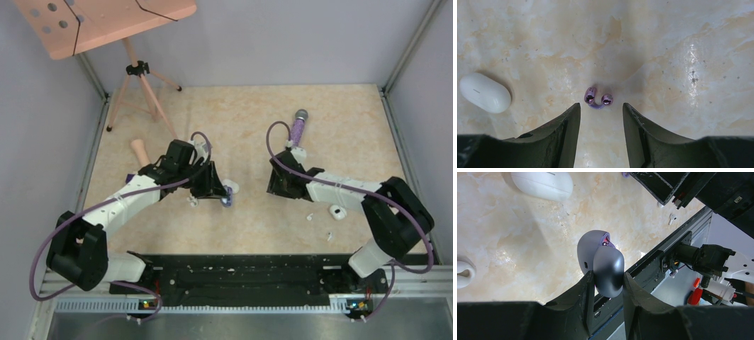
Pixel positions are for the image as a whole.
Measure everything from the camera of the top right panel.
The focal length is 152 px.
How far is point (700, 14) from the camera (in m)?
0.125
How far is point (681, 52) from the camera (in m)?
0.136
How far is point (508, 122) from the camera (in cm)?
21.4
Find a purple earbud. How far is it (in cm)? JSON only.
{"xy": [607, 100], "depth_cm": 15.5}
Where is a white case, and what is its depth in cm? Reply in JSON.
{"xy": [485, 92], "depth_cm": 18.0}
